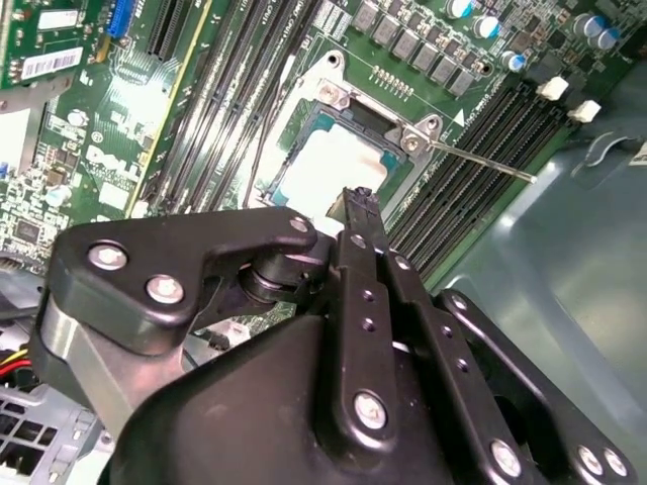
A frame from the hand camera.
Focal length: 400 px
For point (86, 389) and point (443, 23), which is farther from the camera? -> point (443, 23)
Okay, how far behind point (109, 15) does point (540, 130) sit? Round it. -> 4 centimeters
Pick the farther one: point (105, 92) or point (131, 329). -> point (105, 92)
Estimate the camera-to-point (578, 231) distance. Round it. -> 17 centimeters
